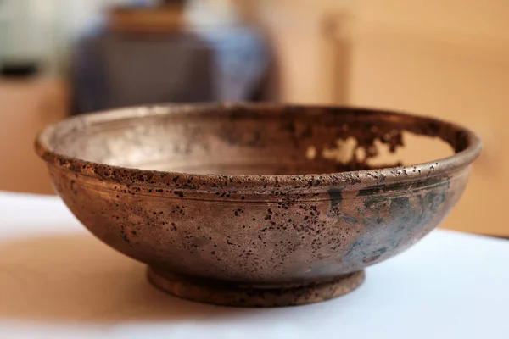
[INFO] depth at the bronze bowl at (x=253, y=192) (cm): 46.2
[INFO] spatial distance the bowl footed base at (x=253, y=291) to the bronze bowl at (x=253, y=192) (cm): 7.7
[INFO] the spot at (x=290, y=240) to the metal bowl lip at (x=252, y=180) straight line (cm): 3.6
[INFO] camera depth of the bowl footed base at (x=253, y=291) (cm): 52.2
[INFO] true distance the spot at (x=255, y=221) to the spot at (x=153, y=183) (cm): 4.6
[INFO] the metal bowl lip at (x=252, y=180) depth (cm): 45.7
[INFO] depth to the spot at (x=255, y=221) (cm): 47.0
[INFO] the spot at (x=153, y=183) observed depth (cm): 46.9
